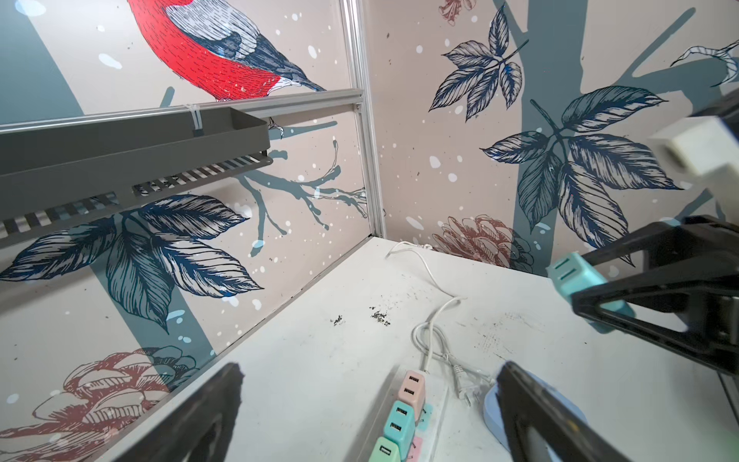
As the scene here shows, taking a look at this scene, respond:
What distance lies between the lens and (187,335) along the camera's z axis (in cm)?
50.3

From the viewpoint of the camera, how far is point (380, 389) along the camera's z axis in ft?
1.37

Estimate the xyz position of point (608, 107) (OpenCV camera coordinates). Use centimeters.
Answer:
(42.2, -19.3, 45.4)

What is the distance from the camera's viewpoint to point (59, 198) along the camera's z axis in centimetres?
24.9

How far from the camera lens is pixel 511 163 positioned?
1.914ft

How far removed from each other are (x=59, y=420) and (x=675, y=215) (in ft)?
3.44

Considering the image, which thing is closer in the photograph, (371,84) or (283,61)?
(283,61)

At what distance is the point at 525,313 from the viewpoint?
20.05 inches

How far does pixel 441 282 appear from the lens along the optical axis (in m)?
0.62

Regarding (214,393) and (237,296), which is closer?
(214,393)

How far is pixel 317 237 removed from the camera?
2.421 ft

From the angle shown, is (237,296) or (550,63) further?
(237,296)

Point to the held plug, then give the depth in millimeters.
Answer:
(575,276), 189 millimeters

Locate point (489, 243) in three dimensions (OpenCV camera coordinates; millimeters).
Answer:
(330, 47, 703)

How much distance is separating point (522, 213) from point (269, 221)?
0.60 m

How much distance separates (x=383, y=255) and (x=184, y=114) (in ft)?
1.79

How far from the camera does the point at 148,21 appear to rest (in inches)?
15.86

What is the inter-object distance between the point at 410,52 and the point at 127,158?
1.944 feet
